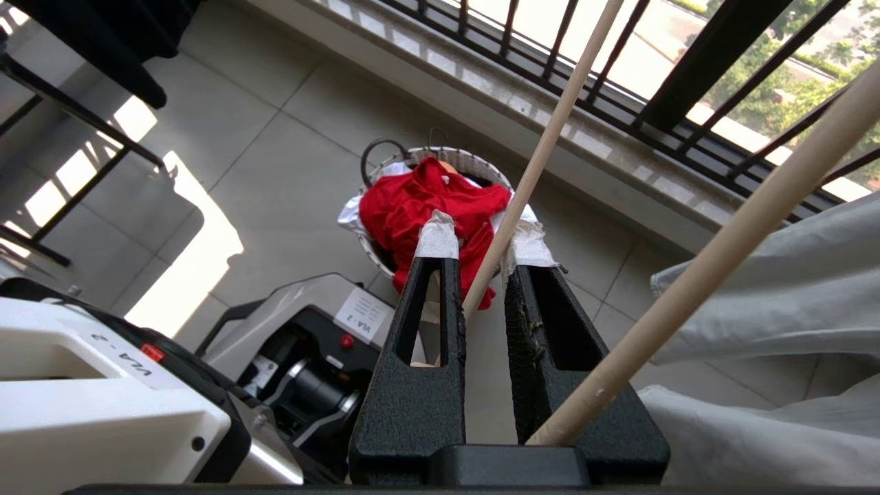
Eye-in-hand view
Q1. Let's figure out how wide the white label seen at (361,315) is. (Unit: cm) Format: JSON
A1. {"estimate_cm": 10.0}

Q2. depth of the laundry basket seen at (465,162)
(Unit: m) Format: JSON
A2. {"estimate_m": 1.068}

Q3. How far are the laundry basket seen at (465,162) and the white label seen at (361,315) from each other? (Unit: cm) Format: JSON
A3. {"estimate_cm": 43.3}

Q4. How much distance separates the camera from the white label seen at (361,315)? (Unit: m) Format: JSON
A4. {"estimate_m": 1.029}

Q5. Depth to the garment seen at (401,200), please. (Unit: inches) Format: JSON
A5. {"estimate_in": 38.3}

